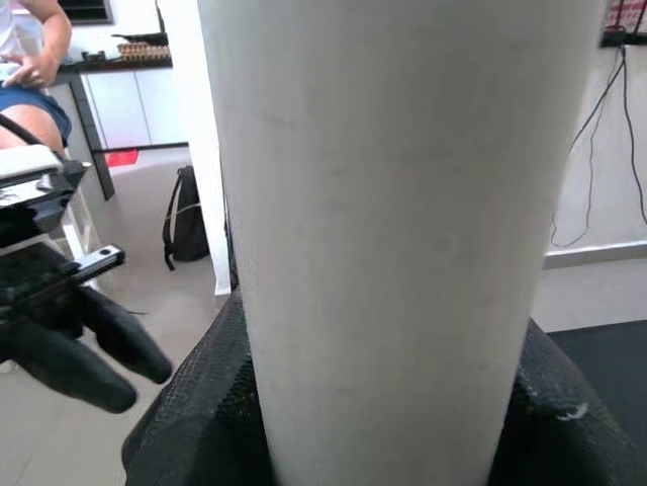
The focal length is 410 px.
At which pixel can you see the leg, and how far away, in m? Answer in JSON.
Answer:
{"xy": [393, 232], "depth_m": 0.049}

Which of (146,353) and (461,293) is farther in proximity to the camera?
(146,353)

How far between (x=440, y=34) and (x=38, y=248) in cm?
26.0

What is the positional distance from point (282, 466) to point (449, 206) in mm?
46

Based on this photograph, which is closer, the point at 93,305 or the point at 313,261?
the point at 313,261

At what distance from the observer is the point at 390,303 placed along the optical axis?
54 mm

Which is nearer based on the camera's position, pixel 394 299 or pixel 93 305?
pixel 394 299

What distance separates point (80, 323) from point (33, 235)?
0.059 m

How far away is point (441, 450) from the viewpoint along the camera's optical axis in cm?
5.9

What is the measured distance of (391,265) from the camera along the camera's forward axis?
0.051 metres

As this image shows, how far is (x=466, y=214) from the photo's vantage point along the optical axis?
0.049 metres

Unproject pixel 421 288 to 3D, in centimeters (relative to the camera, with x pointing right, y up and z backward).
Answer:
(1.2, -0.6, -5.3)

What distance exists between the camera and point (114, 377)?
0.732ft

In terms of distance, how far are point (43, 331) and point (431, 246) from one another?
0.784ft

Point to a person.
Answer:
[50,44]

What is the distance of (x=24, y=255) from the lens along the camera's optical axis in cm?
22.2

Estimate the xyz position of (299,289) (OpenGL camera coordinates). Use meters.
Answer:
(-0.003, -0.006, -0.055)

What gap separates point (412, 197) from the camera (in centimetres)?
4.7

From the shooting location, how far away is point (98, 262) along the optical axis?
25.5 centimetres
